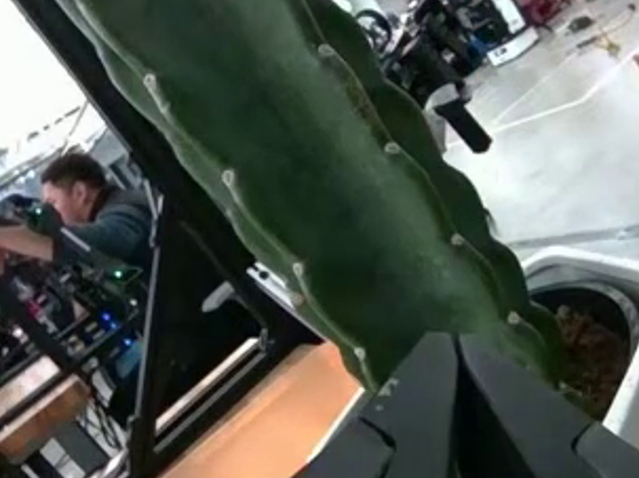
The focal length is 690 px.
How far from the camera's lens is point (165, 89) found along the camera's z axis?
18.2 centimetres

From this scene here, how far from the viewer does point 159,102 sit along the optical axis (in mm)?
183

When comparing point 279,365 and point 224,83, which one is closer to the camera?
point 224,83

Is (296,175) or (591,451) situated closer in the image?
(591,451)

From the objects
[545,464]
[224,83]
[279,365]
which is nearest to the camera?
[545,464]

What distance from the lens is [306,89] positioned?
185 millimetres

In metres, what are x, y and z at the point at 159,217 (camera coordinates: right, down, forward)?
(-0.183, -0.024, 0.821)

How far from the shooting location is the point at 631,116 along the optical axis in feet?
12.354

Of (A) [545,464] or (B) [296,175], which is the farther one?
(B) [296,175]

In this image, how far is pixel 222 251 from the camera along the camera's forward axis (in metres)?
0.846

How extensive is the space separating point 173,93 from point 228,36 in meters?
0.020

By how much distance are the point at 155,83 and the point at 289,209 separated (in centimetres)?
4.7

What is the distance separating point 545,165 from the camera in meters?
3.997

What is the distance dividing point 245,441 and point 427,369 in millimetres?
642

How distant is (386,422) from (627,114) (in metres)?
4.234

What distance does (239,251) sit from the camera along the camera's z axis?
85.3 cm

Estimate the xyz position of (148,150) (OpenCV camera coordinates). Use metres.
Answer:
(-0.194, -0.102, 0.818)

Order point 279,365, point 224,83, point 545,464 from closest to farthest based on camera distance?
point 545,464, point 224,83, point 279,365

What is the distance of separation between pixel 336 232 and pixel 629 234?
284.5 centimetres

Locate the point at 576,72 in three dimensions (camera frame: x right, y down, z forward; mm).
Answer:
(1847, -1199, 4728)

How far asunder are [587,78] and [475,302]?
481.1 cm

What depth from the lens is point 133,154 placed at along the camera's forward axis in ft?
2.693

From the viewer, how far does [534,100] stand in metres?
4.813
